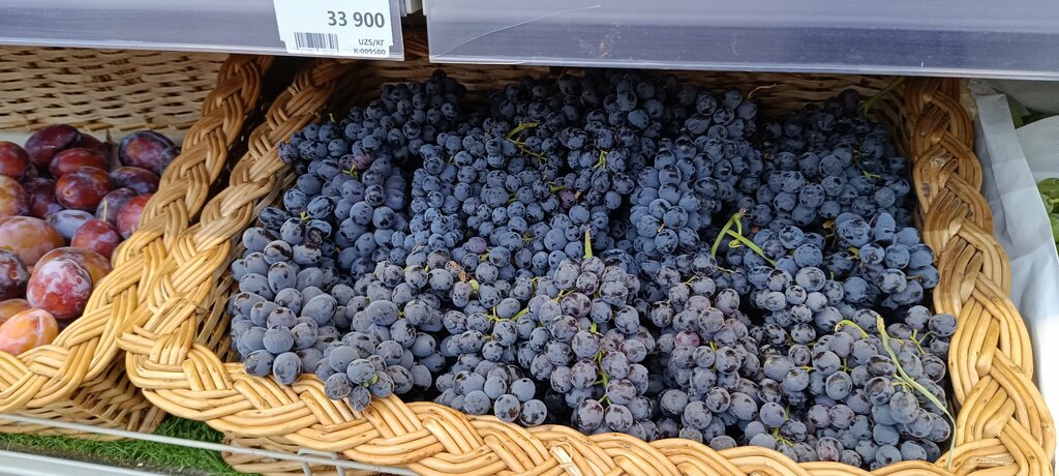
Q: Of the two, the plum seen at (82,259) and the grape stem seen at (916,384), which is closest to the camera?
A: the grape stem
Q: dist the grape stem seen at (916,384) to the plum seen at (82,259)?
A: about 55.0 cm
Q: How much jaw opening does the grape stem seen at (916,384) require?
A: about 0.5 cm
Q: Need the plum seen at (82,259)'s length.
A: about 5.1 cm
